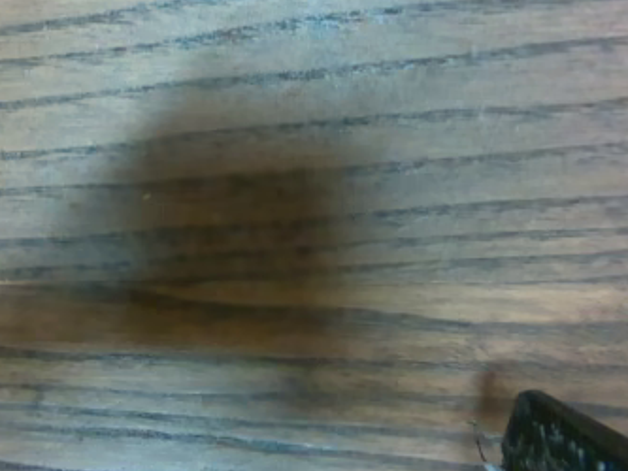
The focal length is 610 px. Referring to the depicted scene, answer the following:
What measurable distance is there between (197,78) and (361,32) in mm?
30

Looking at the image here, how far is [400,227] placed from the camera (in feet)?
0.368

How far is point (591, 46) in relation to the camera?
0.112 meters

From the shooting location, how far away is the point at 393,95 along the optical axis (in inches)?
4.30

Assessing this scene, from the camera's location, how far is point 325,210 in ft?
0.362

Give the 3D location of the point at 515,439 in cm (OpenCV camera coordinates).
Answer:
(3.0, 3.1, 10.1)

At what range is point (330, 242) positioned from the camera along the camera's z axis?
4.38 inches

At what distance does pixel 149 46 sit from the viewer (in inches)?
4.08

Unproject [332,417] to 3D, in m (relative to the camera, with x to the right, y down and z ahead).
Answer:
(0.003, 0.033, 0.115)

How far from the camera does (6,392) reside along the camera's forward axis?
109 mm

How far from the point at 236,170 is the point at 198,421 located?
4.7 centimetres

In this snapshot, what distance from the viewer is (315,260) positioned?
0.111 metres

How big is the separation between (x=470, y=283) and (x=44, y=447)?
0.275 feet

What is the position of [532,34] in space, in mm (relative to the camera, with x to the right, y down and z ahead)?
(37, -35, 110)

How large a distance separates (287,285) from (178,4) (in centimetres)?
5.4

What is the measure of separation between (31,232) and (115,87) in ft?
0.101

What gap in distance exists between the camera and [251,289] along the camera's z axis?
0.111m

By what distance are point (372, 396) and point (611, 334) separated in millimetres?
43
